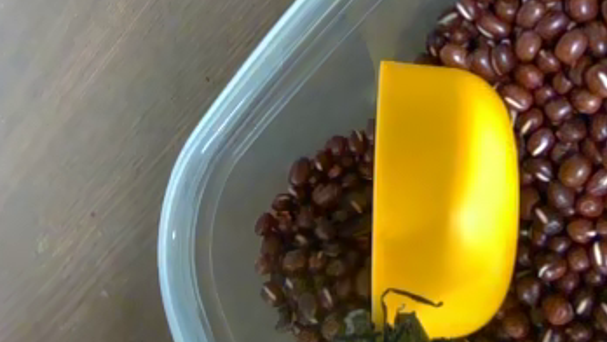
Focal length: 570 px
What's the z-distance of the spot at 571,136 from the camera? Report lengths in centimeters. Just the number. 11.9
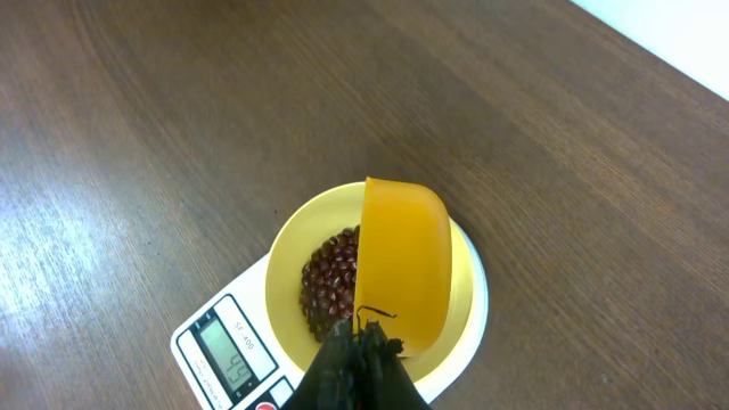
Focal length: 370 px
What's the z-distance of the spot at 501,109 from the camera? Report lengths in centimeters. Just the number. 33.7
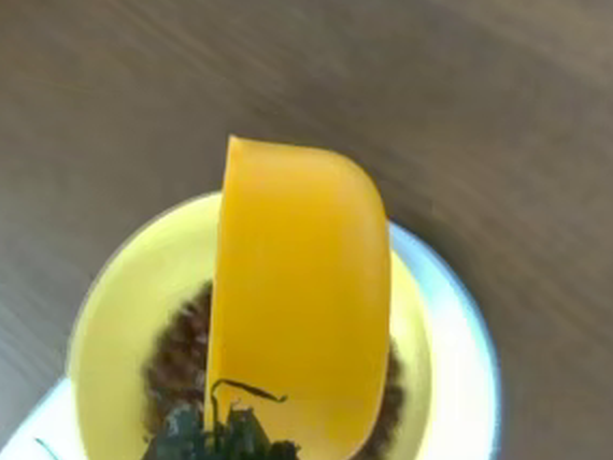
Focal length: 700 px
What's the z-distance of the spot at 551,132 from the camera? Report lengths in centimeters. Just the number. 32.0
